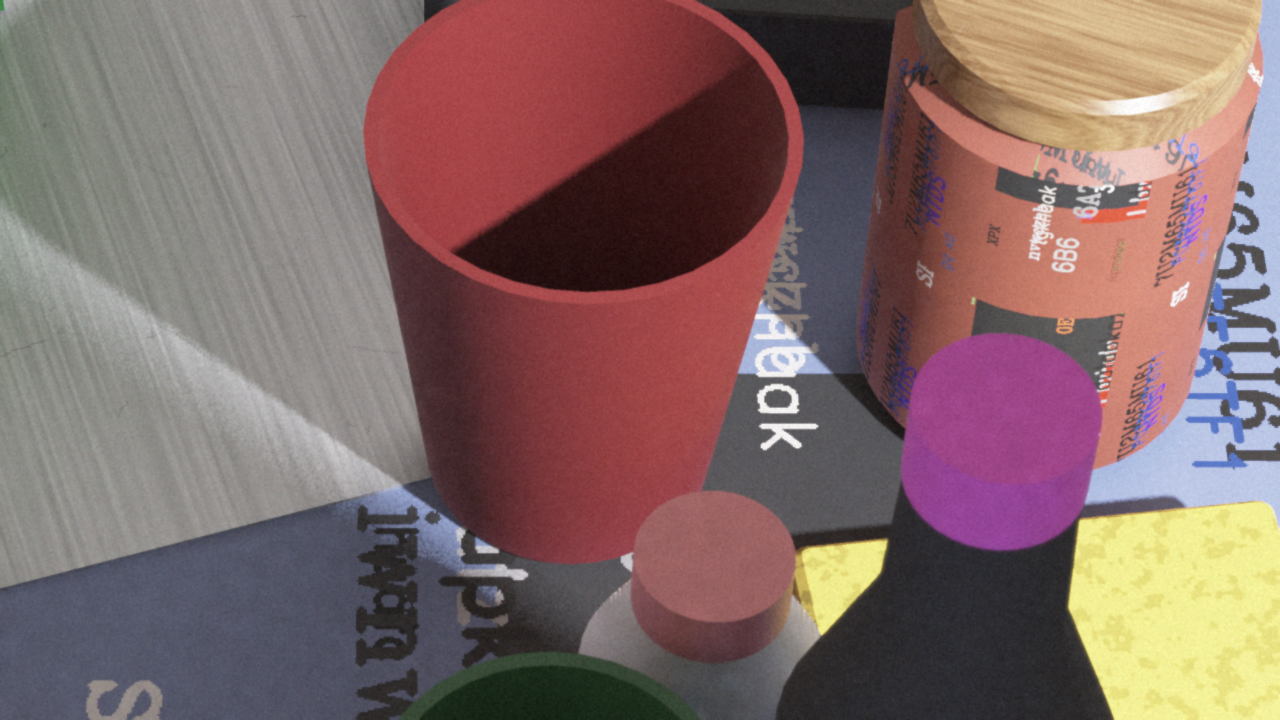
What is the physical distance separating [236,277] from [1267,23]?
0.26 metres

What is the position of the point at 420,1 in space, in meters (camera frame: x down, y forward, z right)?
(-0.086, 1.032, -0.053)

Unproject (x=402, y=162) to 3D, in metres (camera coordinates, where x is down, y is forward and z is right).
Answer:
(-0.041, 0.889, -0.049)

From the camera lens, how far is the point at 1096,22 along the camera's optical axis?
869 mm

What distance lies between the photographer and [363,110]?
100.9 centimetres

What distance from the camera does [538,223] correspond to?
0.94 m

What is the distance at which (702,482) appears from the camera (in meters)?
0.94

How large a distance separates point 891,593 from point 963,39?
0.20m

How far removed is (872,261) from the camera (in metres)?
0.94

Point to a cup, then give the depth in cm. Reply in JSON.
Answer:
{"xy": [578, 203], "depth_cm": 93.4}

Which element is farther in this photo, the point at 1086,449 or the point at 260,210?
the point at 260,210

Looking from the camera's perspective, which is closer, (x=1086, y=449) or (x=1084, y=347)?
(x=1086, y=449)

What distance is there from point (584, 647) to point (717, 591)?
0.04 metres

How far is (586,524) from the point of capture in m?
0.91

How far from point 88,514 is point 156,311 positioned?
0.192 ft

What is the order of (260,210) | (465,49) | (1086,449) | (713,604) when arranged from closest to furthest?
1. (1086,449)
2. (713,604)
3. (465,49)
4. (260,210)

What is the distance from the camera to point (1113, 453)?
0.94 meters

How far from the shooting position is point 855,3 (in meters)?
0.99
